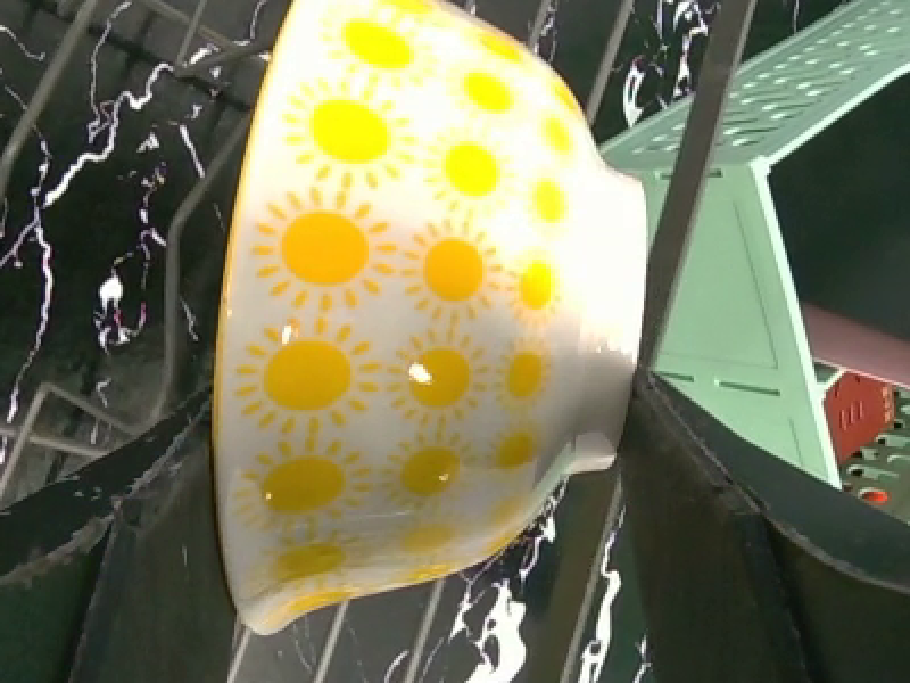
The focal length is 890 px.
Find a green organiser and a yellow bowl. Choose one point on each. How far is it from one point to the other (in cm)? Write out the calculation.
Green organiser: pixel (738, 354), depth ≈ 30.6 cm
Yellow bowl: pixel (433, 310), depth ≈ 11.1 cm
Offset in the image plane ≈ 10.4 cm
Depth offset = 30.6 - 11.1 = 19.5 cm
Total distance = √(offset in the image plane² + depth offset²) = √(10.4² + 19.5²) = 22.1 cm
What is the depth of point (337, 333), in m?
0.11
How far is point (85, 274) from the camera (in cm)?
23.7
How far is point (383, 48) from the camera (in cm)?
11.9
